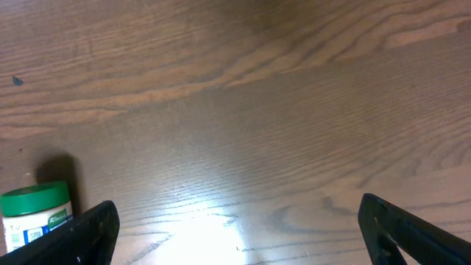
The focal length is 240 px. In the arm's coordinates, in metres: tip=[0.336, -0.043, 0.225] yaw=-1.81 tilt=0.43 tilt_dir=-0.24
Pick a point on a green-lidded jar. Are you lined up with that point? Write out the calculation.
Green-lidded jar: pixel (37, 206)
Spot straight below the gripper: (234, 157)
Offset right in the picture ≈ -0.229 m
Offset up in the picture ≈ -0.052 m
Picture right, in the arm's axes = (cos(yaw), sin(yaw)) = (cos(-1.81), sin(-1.81)) = (-0.237, -0.972)
Picture up, in the arm's axes = (-sin(yaw), cos(yaw)) = (0.972, -0.237)
Move = offset right × picture right + offset up × picture up = -0.229 × (-0.237, -0.972) + (-0.052) × (0.972, -0.237) = (0.004, 0.235) m
Goal = tip + move = (0.336, -0.043) + (0.004, 0.235) = (0.340, 0.192) m
Length of the move = √(0.004² + 0.235²) = 0.235 m
Lined up (within 0.02 m)? 0.235 ≥ 0.02, so no
